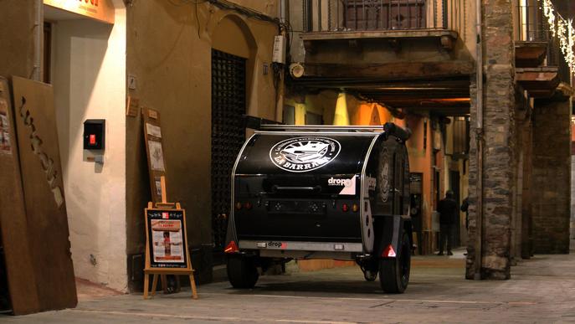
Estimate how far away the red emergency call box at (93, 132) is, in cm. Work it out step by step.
Opposite edges: (93, 119), (93, 150)
Physical span: about 38.7 cm
Span in pixels = 150 - 119 = 31 px
Focal length: about 1070 px
Distance from the camera = focal length * physical span / span in pixels = 1070 * 38.7 / 31 = 1335.8 cm
